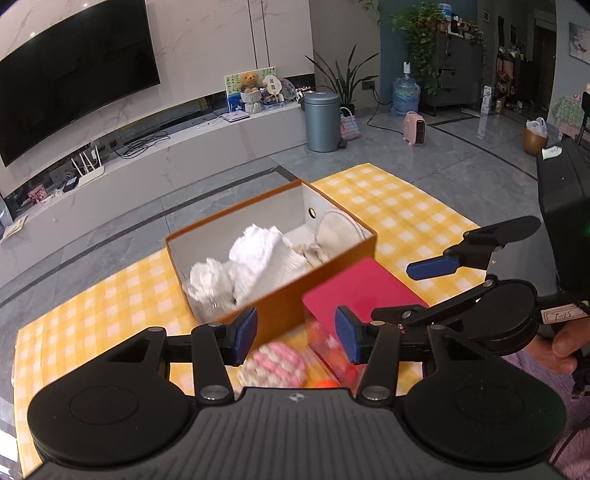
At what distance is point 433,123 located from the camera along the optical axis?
220.2 centimetres

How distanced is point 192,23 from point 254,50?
485 mm

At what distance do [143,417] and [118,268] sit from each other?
1.365 meters

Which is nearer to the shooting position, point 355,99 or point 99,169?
point 99,169

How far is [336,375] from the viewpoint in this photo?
1.133 feet

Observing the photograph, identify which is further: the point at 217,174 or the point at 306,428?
the point at 217,174

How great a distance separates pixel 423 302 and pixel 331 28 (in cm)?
223.9

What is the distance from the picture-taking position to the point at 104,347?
40.0 cm

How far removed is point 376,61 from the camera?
6.631 feet

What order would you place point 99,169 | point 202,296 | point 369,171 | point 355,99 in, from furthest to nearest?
point 355,99 → point 99,169 → point 369,171 → point 202,296

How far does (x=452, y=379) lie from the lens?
5.8 cm

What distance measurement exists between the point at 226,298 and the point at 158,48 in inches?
66.74

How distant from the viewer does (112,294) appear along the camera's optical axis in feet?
1.620

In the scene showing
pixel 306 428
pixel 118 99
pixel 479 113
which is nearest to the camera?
pixel 306 428

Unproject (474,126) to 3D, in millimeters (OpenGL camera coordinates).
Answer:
(1831, 1248, -2197)

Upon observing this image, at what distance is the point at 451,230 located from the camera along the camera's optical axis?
0.551 meters

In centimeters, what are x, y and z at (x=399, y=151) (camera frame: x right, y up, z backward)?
(71.2, 66.1, -173.5)

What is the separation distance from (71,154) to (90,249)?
0.661m

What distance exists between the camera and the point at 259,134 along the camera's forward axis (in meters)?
1.681

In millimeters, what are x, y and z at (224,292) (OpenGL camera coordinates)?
(-94, -58, -347)

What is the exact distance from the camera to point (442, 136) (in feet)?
6.400

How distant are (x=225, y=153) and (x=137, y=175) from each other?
1.866ft
